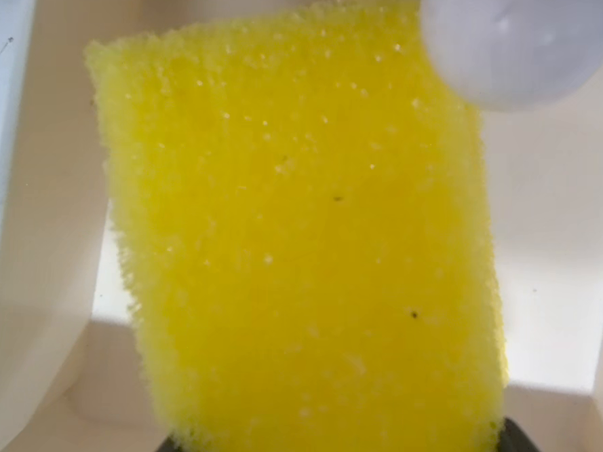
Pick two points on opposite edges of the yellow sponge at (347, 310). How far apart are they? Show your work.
Physical span ≈ 6.5 cm
Edges: (138, 342), (498, 287)
Apparent span = √((498 − 138)² + (342 − 287)²) = 364 px
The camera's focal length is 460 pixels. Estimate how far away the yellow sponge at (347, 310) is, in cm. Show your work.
Depth = focal length × physical span / apparent span = 460 × 6.5 / 364 = 8.2 cm
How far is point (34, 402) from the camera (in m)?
0.13
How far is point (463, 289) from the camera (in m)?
0.08
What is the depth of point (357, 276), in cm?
8.0
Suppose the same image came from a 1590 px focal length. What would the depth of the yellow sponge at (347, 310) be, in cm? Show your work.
Depth = focal length × physical span / apparent span = 1590 × 6.5 / 364 = 28.4 cm
